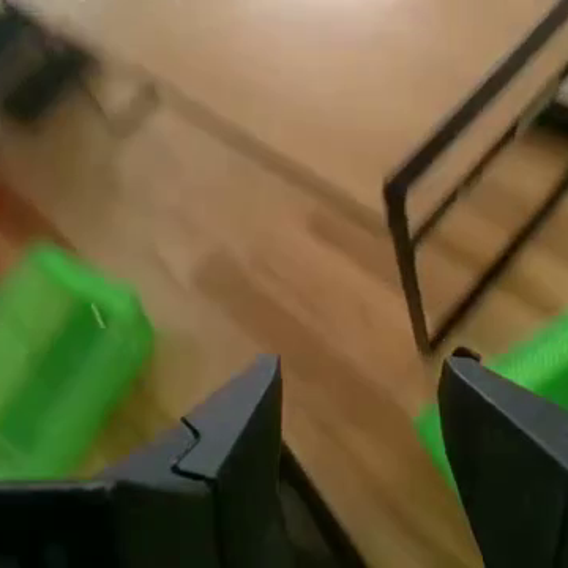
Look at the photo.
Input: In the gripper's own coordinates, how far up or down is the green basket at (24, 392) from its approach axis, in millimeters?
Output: down by 153 mm
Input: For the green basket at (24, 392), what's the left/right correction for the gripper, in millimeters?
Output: left by 229 mm
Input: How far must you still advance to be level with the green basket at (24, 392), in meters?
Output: 0.233 m
